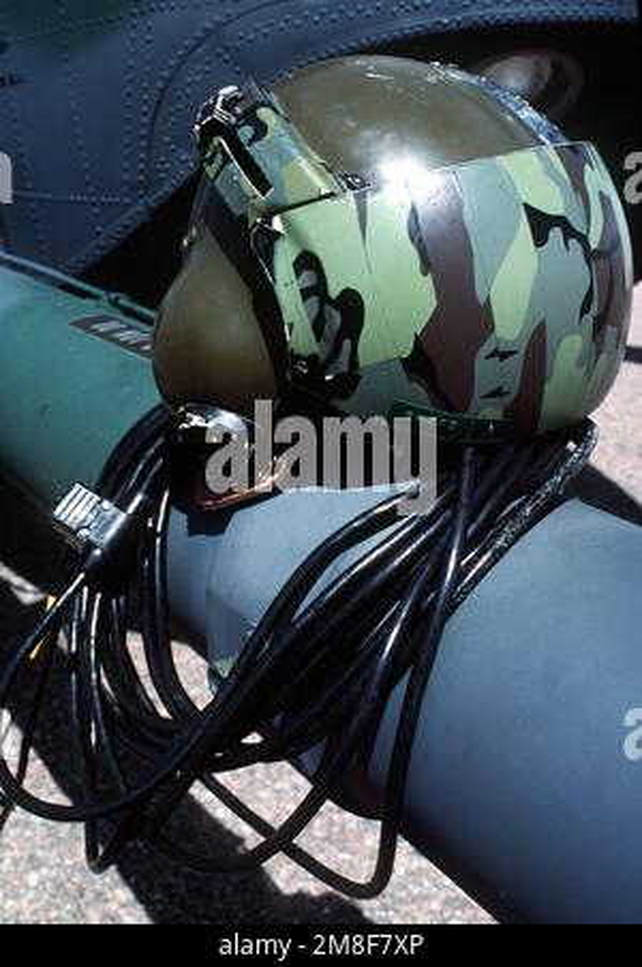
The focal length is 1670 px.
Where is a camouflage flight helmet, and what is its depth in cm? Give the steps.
Position in the image: (396, 255)
Edges: (191, 229), (632, 285)
Apparent span = √((632 - 191)² + (285 - 229)²) = 445 px
Actual span ≈ 27.7 cm
Distance from the camera = focal length · actual span / apparent span = 1670 · 27.7 / 445 = 104.0 cm
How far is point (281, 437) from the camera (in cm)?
108.3
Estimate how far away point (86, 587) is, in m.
1.10
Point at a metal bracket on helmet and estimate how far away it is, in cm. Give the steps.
Position in the image: (260, 155)
Edges: (206, 103), (311, 202)
Apparent span = √((311 - 206)² + (202 - 103)²) = 144 px
Actual span ≈ 9.0 cm
Distance from the camera = focal length · actual span / apparent span = 1670 · 9.0 / 144 = 104.4 cm
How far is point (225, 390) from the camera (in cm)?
108.1
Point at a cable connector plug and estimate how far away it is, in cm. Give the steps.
Position in the image: (99, 525)
Edges: (54, 527), (140, 525)
Apparent span = √((140 - 54)² + (527 - 525)²) = 86 px
Actual span ≈ 5.6 cm
Distance from the camera = focal length · actual span / apparent span = 1670 · 5.6 / 86 = 108.7 cm
